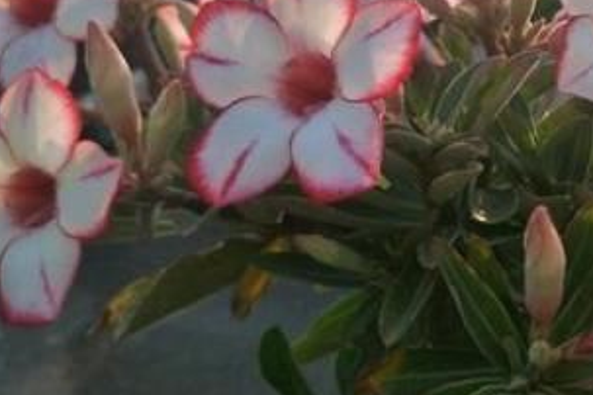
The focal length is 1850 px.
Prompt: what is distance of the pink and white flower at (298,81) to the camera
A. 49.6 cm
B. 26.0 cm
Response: A

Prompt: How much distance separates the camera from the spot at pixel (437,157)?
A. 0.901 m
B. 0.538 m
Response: B

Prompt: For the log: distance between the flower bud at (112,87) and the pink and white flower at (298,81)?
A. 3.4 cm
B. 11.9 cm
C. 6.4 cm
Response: C

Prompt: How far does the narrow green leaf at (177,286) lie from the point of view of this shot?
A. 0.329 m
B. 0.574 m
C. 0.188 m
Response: B

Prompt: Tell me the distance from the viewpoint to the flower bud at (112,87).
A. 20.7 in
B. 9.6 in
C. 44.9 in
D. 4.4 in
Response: A

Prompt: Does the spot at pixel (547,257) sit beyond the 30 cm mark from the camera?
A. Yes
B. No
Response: A

